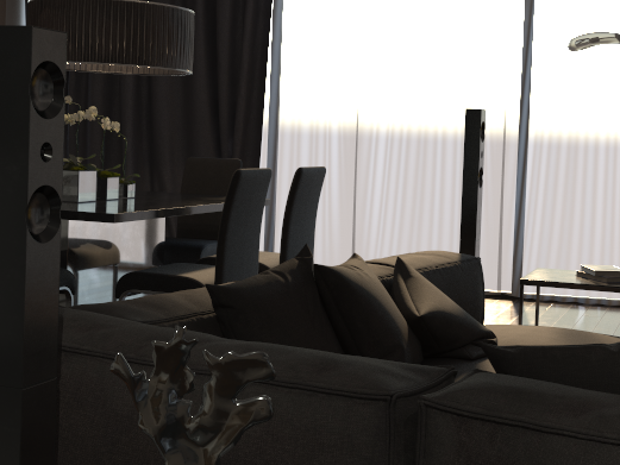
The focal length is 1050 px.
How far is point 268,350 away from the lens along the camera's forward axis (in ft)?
6.81

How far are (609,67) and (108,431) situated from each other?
593 centimetres

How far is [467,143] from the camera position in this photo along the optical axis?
4544 mm

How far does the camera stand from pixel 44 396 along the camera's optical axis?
1800 mm

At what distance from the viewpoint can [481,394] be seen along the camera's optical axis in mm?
1766

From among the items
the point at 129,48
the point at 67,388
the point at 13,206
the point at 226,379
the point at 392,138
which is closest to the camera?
the point at 226,379

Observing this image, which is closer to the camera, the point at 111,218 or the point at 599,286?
the point at 599,286

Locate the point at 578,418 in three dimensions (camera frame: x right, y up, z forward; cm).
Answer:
(44, -30, 168)

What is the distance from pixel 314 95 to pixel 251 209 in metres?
3.27

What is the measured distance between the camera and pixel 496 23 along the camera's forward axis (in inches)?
292

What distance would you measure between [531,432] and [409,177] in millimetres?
6028

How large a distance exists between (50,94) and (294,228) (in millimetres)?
3519

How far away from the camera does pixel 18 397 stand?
5.72 ft

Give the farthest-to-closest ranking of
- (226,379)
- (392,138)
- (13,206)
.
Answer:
(392,138), (13,206), (226,379)

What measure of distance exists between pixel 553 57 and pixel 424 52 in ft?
3.10

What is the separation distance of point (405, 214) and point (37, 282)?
6.03m

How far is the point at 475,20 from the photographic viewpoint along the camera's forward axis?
746cm

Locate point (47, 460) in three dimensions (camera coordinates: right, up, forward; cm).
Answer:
(-44, -38, 182)

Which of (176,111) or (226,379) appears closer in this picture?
(226,379)

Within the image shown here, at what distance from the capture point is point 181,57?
515 cm

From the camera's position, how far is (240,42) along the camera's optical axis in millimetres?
7835

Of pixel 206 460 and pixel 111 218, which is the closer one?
pixel 206 460

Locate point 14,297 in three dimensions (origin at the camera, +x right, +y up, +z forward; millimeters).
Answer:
(-470, -103, 1734)
